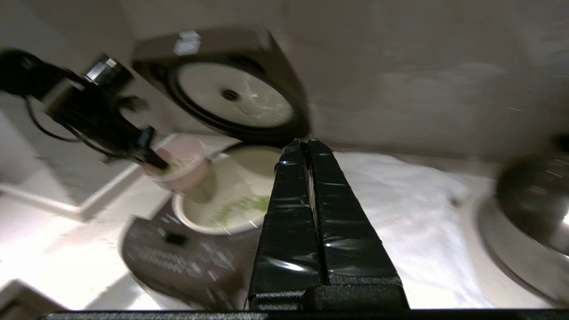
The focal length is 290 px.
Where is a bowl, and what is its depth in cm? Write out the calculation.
Pixel: (182, 151)
Endpoints: (159, 185), (202, 142)
Span in pixels = √((202 - 159)² + (185 - 142)²) = 61 px
True span ≈ 11.4 cm
Depth = focal length · true span / span in pixels = 290 · 11.4 / 61 = 54.2 cm
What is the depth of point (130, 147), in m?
0.49
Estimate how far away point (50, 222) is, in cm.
81.7
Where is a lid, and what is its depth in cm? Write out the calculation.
Pixel: (228, 94)
Endpoints: (166, 75), (307, 125)
Span in pixels = √((307 - 166)² + (125 - 75)²) = 150 px
True span ≈ 27.0 cm
Depth = focal length · true span / span in pixels = 290 · 27.0 / 150 = 52.2 cm
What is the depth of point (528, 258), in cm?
39.0
